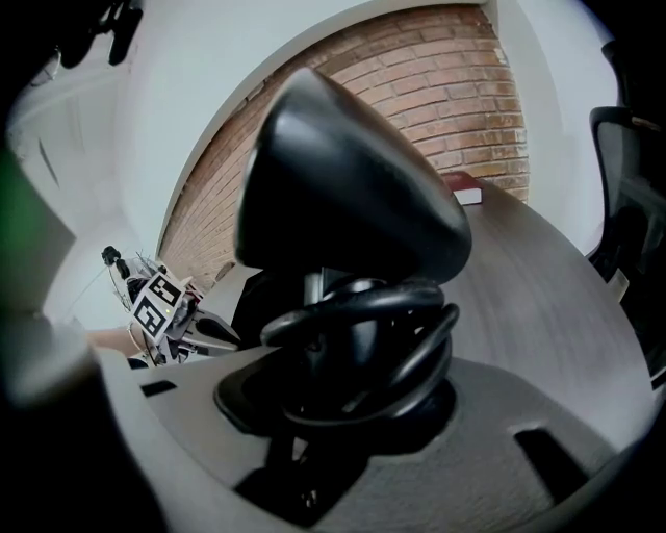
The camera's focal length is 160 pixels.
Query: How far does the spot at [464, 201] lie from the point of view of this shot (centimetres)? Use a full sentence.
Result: Measured from the camera, the spot at [464, 201] is 32.6 cm away.
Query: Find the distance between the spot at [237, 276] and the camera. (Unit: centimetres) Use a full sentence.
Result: The spot at [237, 276] lies at roughly 62.9 cm from the camera.
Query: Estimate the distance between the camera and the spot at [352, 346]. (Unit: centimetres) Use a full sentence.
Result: The distance from the camera to the spot at [352, 346] comes out to 6.9 cm.
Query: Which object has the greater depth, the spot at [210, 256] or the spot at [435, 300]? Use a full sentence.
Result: Of the pair the spot at [210, 256] and the spot at [435, 300], the one farther out is the spot at [210, 256].
